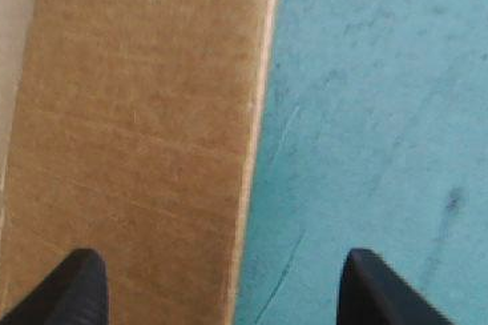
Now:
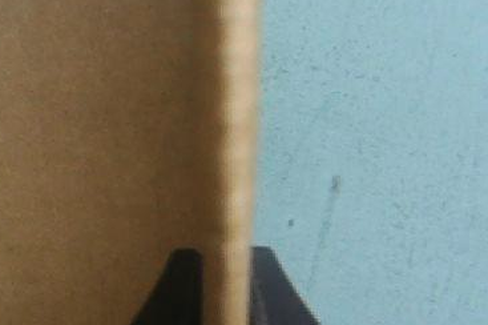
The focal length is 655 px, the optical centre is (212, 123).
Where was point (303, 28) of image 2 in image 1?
out of view
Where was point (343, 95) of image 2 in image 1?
[482, 55]
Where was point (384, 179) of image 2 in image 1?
out of view
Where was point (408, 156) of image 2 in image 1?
out of view
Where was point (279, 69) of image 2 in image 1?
[380, 7]
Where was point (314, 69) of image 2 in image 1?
[438, 9]
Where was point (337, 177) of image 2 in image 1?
[455, 192]
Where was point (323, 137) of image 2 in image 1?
[441, 126]
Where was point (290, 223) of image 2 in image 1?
hidden
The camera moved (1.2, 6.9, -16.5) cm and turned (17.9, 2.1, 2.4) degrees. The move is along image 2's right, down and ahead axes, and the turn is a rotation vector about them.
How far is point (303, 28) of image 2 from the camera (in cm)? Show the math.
Same point in image 1: out of view, so can't triangulate
Depth by eye ≈ 43.5 cm
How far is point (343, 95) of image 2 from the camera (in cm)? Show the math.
Same point in image 1: (482, 55)
Lens distortion: small
Without the rotation = (482, 55) rotated by (-17.9, -2.1, -2.4) degrees = (459, 250)
Disparity in y = 250 - 95 = 155 px
Pixels from centre = 250 - 123 = 127 px
Depth = (focal length * move down - pixels from centre * move ahead) / disparity = (655 * 6.9 - 127 * (-16.5)) / 155 = (4519.5 - (-2095.5)) / 155 = 6615 / 155 = 42.7 cm
